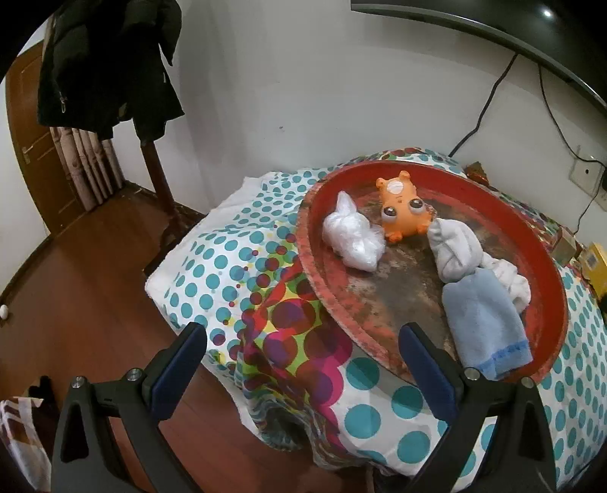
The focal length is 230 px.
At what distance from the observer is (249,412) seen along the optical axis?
0.851ft

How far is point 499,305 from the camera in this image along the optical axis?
12.9 cm

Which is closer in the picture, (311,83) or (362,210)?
(362,210)

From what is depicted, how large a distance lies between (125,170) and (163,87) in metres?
1.812

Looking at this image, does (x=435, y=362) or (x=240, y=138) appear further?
(x=240, y=138)

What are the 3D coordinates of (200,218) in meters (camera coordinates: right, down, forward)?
(-0.552, -0.212, 1.173)

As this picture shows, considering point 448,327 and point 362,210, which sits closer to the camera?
point 448,327

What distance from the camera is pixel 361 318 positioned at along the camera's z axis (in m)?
0.178

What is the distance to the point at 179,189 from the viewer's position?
3.814 ft

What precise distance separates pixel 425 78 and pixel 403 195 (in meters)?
0.338

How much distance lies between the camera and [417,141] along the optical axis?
42.3cm

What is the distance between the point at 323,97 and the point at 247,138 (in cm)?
31.4

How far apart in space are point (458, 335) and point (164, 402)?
0.192 metres

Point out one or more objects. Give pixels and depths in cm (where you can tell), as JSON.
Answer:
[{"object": "tray", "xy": [546, 273]}, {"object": "orange toy animal", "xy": [404, 206], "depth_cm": 21.9}, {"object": "light blue sock", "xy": [483, 322], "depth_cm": 13.3}, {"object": "coat rack", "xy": [151, 152], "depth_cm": 67.2}]

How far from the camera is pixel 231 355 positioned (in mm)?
303

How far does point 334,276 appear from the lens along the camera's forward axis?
0.684 ft

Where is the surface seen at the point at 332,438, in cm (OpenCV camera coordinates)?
(2.4, 14.0, 14.1)

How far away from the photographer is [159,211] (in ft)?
4.647
